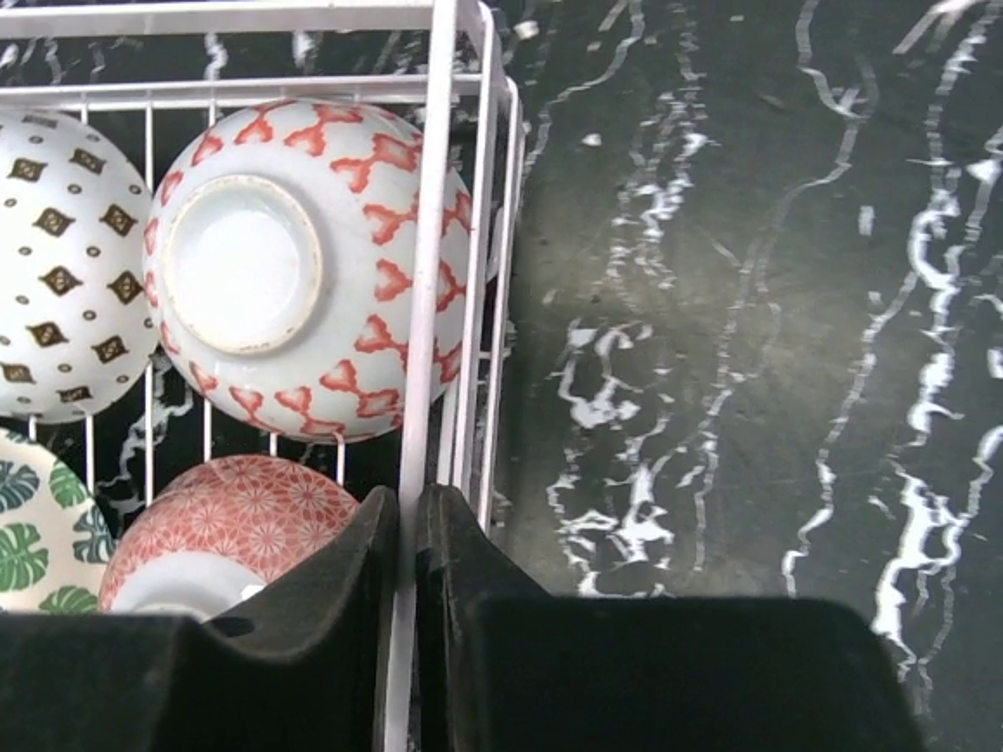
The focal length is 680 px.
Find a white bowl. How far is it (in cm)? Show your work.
Position in the image: (23, 321)
Opposite edges: (25, 111), (25, 416)
Apparent span = 416 - 111 = 305 px
True span ≈ 10.2 cm
Distance from the camera = focal length × true span / apparent span = 680 × 10.2 / 305 = 22.7 cm
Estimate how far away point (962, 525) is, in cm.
24.9
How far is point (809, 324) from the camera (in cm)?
25.1
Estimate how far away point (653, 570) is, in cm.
27.5
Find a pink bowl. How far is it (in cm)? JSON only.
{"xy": [238, 520], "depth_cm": 21.7}
